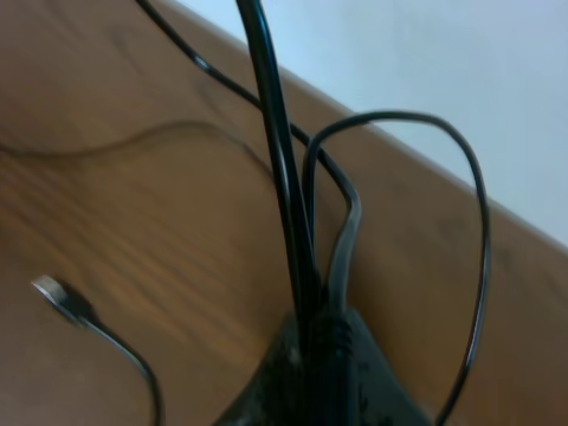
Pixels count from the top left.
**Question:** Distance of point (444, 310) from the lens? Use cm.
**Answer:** 40.9 centimetres

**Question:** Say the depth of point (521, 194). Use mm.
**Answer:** 472 millimetres

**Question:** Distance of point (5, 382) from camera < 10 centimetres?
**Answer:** No

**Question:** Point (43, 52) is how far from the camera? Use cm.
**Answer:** 41.8 centimetres

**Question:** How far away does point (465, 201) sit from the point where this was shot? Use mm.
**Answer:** 511 millimetres

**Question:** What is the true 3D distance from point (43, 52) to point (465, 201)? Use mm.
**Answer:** 532 millimetres

